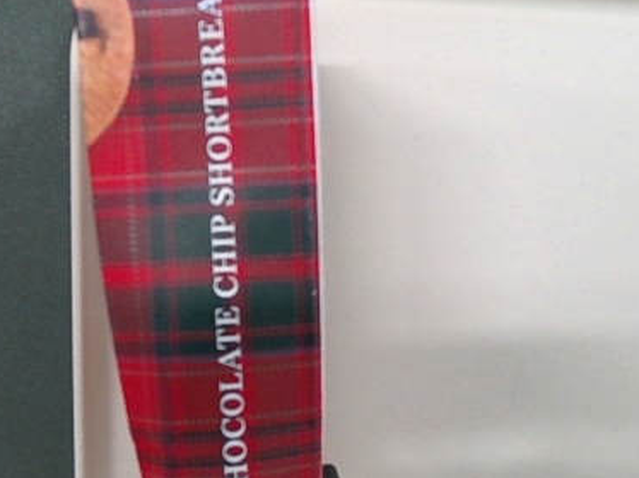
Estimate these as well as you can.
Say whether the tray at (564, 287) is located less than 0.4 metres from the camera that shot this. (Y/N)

Y.

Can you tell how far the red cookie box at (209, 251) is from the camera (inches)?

I'd say 4.2 inches.

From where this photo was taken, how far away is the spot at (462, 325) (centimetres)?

22.5 centimetres, roughly.

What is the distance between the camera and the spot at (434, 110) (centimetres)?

Depth: 22.2 centimetres.

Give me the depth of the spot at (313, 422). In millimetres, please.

Around 115 millimetres.

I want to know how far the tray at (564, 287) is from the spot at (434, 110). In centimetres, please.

About 7.6 centimetres apart.

